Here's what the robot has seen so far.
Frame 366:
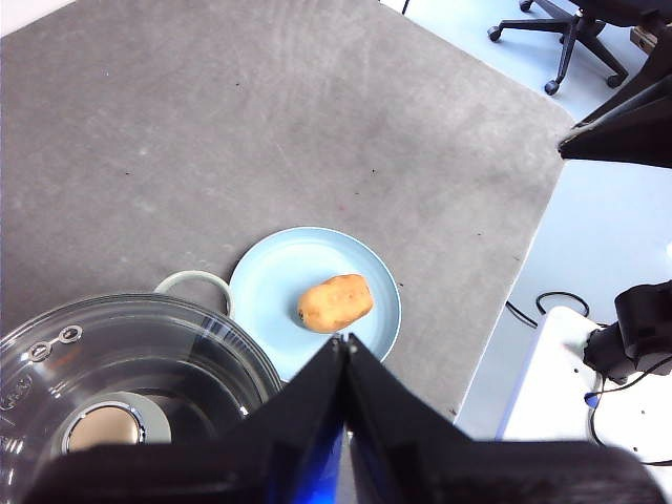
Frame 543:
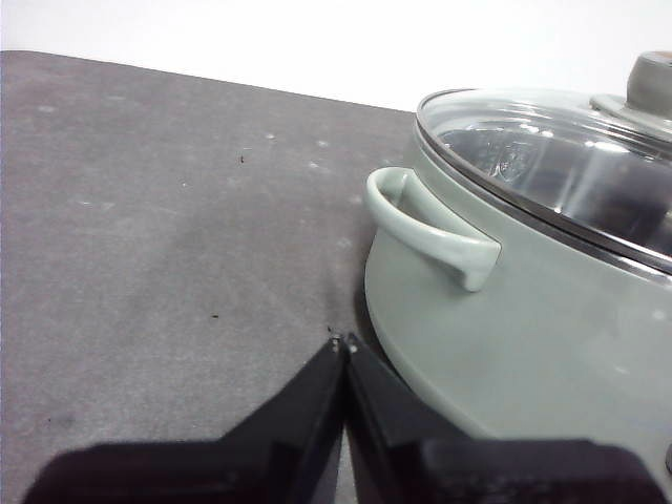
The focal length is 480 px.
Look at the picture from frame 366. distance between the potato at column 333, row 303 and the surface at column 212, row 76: 0.420 metres
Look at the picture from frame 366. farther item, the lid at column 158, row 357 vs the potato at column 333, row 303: the potato
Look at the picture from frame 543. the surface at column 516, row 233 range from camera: 0.191 metres
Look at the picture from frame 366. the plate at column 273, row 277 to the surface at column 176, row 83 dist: 0.343 metres
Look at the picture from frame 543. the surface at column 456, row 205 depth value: 0.216 metres
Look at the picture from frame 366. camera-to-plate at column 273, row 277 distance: 0.571 metres
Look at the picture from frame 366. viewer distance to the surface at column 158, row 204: 0.592 metres
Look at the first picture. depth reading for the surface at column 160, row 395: 0.403 metres
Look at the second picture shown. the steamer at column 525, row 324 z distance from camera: 0.200 metres
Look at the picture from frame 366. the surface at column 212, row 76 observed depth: 0.721 metres
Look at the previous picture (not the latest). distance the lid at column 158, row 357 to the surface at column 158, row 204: 0.255 metres
